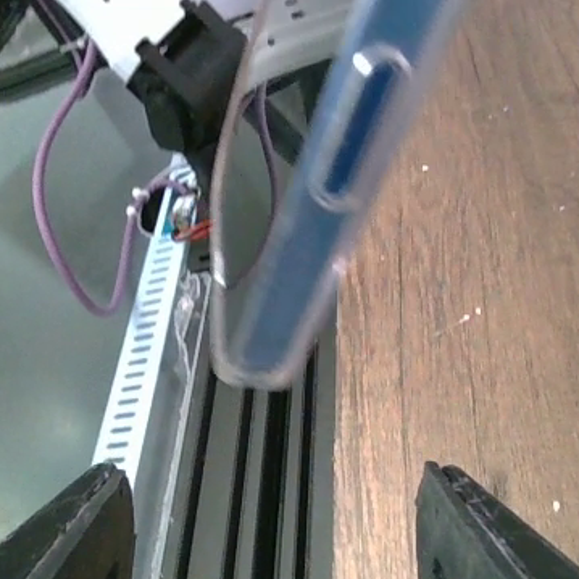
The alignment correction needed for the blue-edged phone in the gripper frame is 0 cm to the right and 4 cm up.
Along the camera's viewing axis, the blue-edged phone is 9 cm out.
